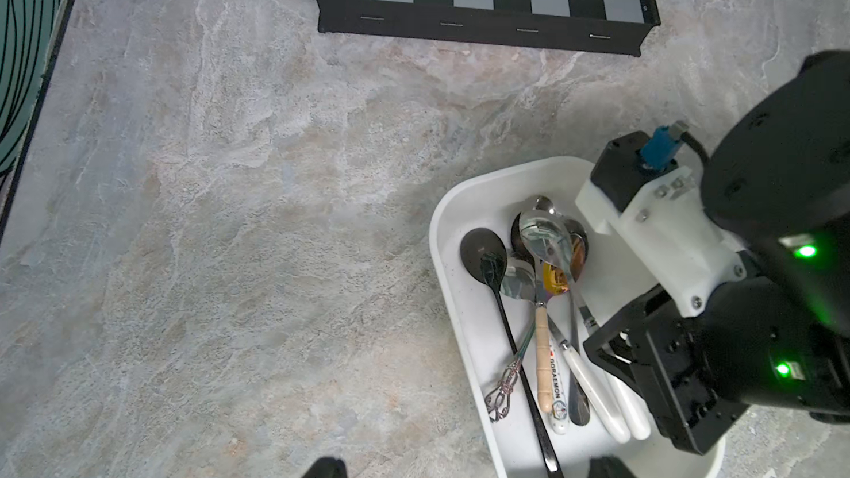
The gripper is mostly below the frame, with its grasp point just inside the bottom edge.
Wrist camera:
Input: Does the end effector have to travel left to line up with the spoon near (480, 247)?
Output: No.
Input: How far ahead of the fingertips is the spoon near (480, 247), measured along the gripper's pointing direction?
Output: Approximately 0.246 m.
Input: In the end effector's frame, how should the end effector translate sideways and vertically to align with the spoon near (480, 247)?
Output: Right 0.011 m / down 0.060 m.
